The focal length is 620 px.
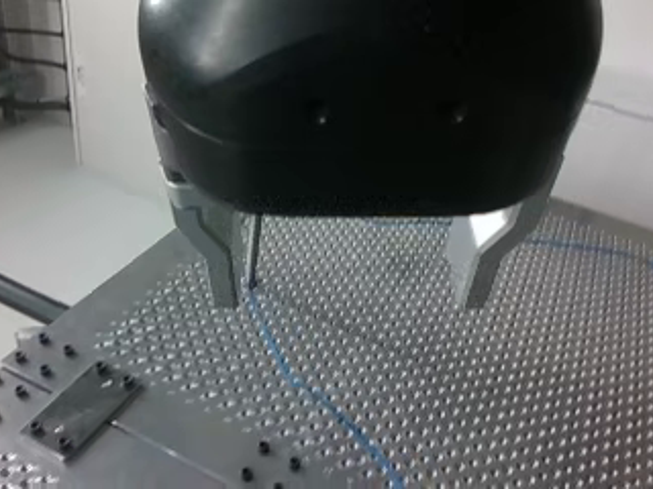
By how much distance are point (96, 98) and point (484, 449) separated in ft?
5.706

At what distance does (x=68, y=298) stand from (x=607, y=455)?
1389 mm

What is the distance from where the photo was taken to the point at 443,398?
2.019ft

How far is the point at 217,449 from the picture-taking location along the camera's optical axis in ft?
1.715

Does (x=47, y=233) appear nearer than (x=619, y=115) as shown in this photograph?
No

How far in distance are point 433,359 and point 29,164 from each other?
1874 mm

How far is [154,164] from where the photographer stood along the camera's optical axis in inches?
77.26

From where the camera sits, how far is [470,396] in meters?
0.625

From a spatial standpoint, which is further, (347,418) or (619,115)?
(619,115)

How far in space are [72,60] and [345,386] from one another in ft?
5.525

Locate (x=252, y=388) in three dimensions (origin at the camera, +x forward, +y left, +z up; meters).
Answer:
(0.586, 0.071, -0.138)

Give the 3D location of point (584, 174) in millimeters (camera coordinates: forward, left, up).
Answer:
(1420, -576, 157)

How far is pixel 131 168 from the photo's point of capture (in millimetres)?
2008

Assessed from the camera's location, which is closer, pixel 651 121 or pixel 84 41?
pixel 651 121

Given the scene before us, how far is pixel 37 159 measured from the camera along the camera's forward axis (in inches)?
84.04

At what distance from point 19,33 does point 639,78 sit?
1931 millimetres

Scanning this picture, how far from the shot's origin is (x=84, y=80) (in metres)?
1.927

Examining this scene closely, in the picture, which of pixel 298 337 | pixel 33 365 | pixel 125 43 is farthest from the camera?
pixel 125 43

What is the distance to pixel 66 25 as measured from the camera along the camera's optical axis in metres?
1.859

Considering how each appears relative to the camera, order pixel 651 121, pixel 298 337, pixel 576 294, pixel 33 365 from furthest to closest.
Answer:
pixel 651 121 → pixel 576 294 → pixel 298 337 → pixel 33 365

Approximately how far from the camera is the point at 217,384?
0.581 meters

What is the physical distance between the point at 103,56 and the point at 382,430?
1.641m

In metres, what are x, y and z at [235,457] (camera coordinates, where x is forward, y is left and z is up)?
(0.520, 0.077, -0.181)
